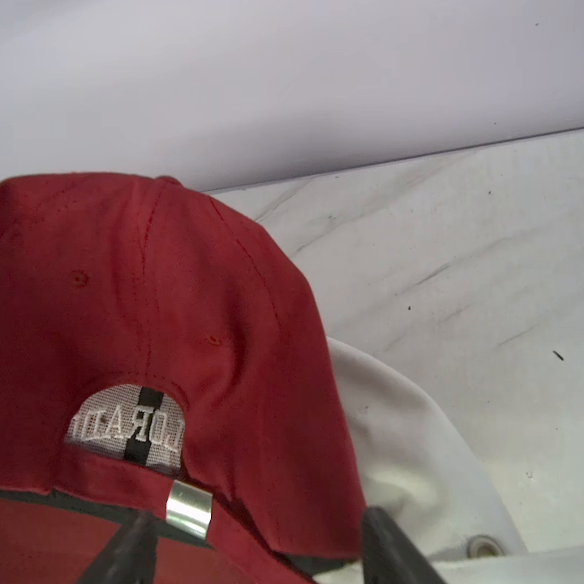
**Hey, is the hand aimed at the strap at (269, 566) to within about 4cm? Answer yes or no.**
No.

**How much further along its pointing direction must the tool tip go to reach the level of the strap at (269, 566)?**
2.2cm along the approach axis.

